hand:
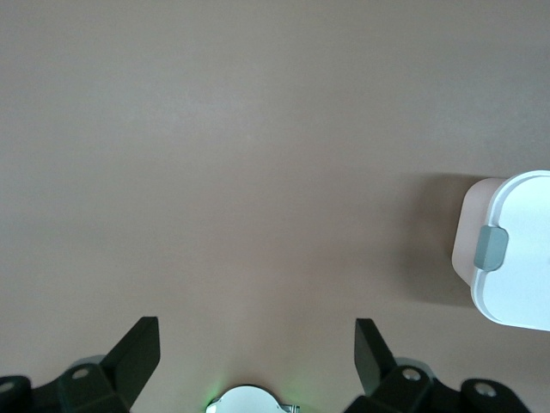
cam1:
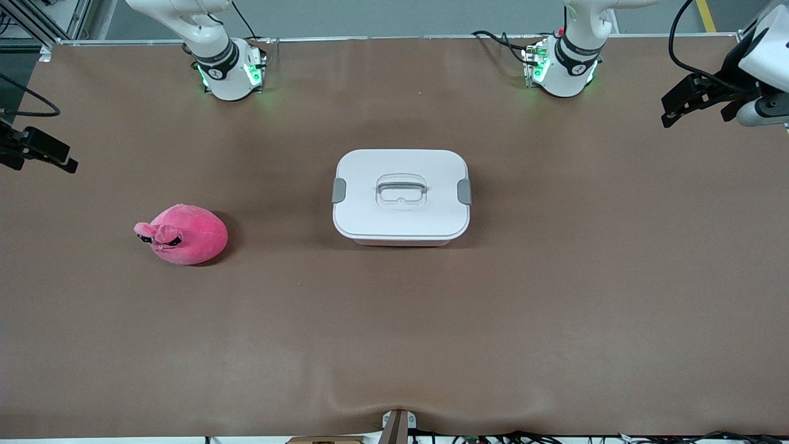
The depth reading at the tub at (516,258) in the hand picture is 0.49 m.
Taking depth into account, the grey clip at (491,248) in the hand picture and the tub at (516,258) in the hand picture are 0.05 m apart.
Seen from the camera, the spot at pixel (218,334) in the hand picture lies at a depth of 0.69 m.
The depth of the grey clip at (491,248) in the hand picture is 0.48 m.
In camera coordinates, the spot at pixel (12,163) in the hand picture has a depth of 0.66 m.
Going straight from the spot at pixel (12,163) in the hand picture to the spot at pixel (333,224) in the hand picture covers 0.65 m.
